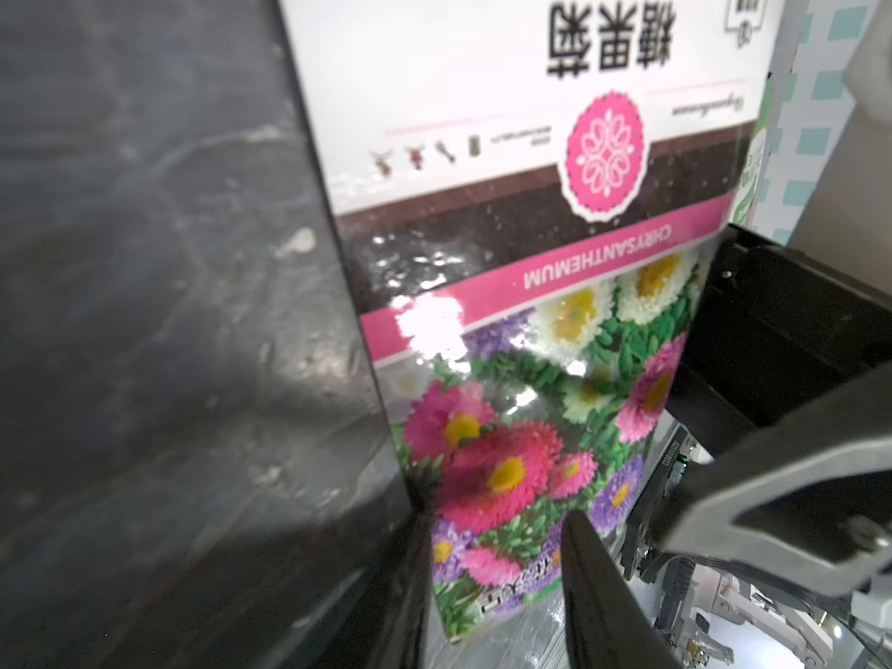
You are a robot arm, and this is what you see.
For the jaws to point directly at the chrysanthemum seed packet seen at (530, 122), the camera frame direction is up.
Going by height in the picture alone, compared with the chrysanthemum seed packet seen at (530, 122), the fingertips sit lower.
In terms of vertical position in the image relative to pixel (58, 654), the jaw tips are further up.
